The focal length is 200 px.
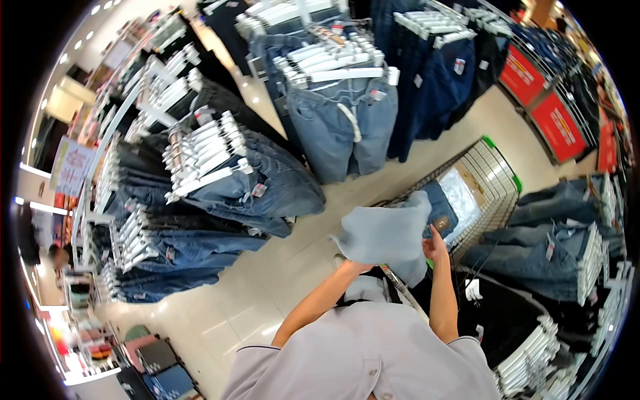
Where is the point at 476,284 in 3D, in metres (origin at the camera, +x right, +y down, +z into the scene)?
(0.678, 0.331, 0.725)

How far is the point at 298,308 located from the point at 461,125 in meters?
1.924

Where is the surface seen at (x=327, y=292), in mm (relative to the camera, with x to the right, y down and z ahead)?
(-5, 161, 397)

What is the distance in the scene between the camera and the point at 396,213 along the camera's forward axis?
0.370m

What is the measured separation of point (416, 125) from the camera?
1.129 m

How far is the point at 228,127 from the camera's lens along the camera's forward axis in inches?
19.94

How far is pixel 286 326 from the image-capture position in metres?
0.393

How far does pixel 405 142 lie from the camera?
130.4 cm

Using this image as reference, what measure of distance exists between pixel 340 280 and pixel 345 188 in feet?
4.095

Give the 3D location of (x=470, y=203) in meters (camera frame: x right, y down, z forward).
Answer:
(0.846, -0.062, 1.018)

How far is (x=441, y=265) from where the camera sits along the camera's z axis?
534 mm

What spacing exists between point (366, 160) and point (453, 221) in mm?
653

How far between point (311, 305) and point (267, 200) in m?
0.530

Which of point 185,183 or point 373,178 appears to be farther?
point 373,178

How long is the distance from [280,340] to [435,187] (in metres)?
0.984

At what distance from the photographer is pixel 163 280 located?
905mm

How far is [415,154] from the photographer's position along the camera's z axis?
1.543 m

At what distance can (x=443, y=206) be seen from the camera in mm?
940

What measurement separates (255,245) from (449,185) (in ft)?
4.626
